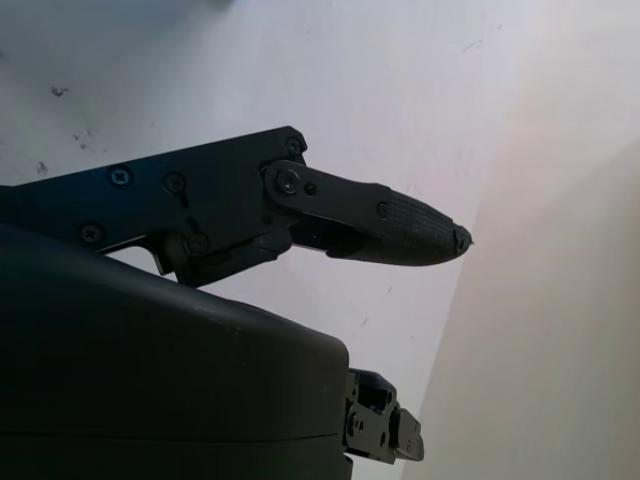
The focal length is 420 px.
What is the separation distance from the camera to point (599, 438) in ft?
1.607

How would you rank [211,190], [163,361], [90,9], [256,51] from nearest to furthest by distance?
[163,361]
[211,190]
[90,9]
[256,51]

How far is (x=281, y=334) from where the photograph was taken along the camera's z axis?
7.4 centimetres

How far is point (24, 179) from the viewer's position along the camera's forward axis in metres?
0.157

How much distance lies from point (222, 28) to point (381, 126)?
0.168 metres

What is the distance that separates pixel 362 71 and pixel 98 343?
30.6 centimetres

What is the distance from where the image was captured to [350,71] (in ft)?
1.005

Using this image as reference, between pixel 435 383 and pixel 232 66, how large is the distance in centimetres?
46.6

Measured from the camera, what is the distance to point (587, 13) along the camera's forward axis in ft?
2.096

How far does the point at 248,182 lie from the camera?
8.6 cm

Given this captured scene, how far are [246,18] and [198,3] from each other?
0.031m

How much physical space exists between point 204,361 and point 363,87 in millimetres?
295

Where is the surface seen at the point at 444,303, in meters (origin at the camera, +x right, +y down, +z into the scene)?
(0.152, 0.078, 0.518)

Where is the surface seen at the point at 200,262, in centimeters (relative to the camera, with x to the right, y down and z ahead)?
(-2.3, 0.4, 8.1)

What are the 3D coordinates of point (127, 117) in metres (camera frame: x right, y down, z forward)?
(-0.085, -0.054, 0.184)

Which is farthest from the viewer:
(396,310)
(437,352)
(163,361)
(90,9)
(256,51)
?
(437,352)

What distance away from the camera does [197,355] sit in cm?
6.3

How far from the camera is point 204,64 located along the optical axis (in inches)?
8.28

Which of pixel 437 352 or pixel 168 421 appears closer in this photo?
pixel 168 421

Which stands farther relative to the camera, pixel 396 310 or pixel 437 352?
pixel 437 352

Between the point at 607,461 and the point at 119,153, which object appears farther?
the point at 607,461

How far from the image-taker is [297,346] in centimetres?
7.7

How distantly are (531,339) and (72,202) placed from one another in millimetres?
573
